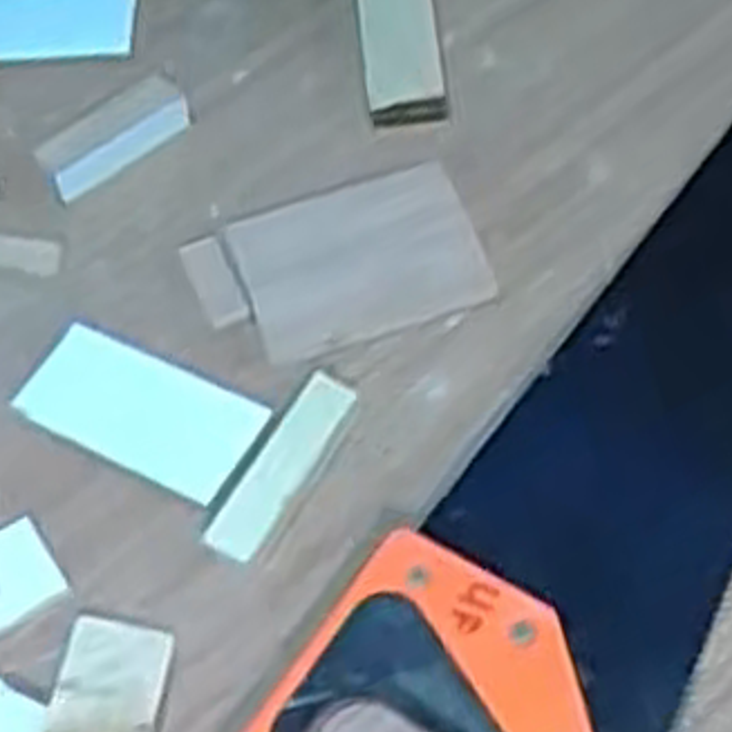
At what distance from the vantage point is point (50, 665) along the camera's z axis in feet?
1.737

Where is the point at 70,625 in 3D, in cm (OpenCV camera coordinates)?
(-10.0, 8.8, 53.5)

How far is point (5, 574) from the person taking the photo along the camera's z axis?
1.790ft

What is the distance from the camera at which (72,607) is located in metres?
0.540

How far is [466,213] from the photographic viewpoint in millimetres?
617

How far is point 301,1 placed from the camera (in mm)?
696

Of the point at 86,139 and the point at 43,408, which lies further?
the point at 86,139

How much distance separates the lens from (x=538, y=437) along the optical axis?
0.558 meters

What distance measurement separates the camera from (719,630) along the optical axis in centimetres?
51.5

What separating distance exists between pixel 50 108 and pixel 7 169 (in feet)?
0.107

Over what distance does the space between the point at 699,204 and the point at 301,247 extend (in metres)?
0.151

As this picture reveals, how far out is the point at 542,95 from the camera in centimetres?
64.8

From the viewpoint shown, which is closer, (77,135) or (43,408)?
(43,408)

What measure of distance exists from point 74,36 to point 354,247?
0.167 m

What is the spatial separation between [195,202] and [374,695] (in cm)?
22.7

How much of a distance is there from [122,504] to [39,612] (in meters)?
0.047

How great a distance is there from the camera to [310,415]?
1.863ft

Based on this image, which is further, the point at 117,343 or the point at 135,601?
the point at 117,343

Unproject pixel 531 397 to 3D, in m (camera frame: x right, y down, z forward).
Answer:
(0.059, 0.011, 0.565)

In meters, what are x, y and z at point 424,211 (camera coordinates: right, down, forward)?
(0.022, -0.058, 0.613)

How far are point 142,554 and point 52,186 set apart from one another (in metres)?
0.167
